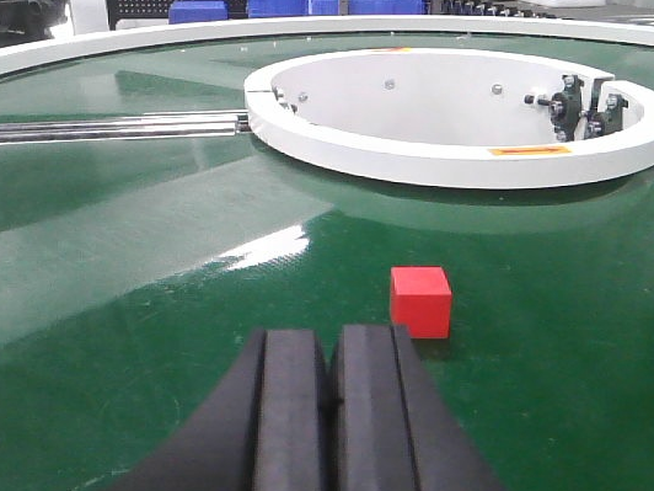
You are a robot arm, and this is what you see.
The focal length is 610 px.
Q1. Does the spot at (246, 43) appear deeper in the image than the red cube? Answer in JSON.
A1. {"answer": true}

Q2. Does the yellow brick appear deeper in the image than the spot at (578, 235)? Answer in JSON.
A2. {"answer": null}

